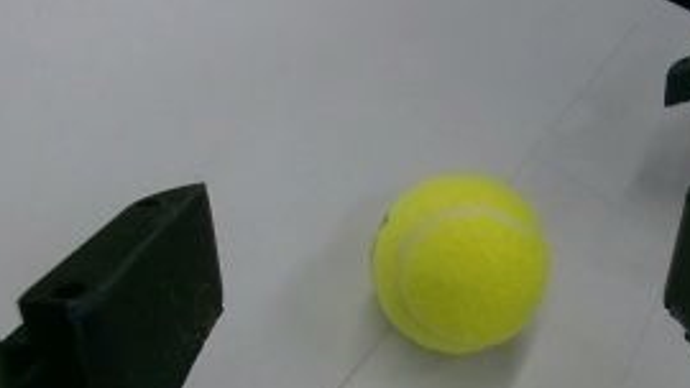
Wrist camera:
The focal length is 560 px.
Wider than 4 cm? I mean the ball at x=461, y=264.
Yes
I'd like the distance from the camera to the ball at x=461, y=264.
The camera is 18.0 cm from the ball at x=461, y=264.
